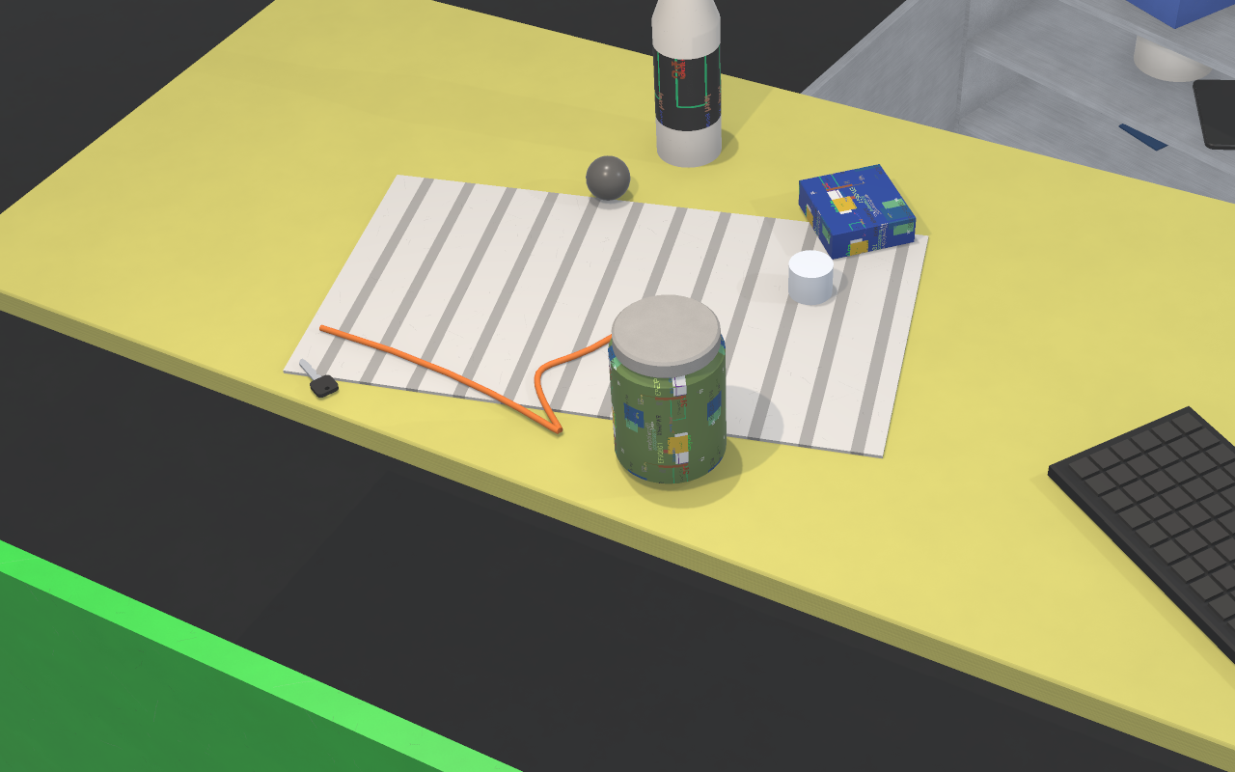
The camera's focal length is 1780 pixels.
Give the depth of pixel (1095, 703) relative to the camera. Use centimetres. 117 cm
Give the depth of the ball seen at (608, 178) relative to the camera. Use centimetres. 157 cm
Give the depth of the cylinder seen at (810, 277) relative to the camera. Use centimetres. 146 cm
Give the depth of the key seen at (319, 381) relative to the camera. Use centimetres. 143 cm
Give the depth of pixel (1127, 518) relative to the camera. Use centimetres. 126 cm
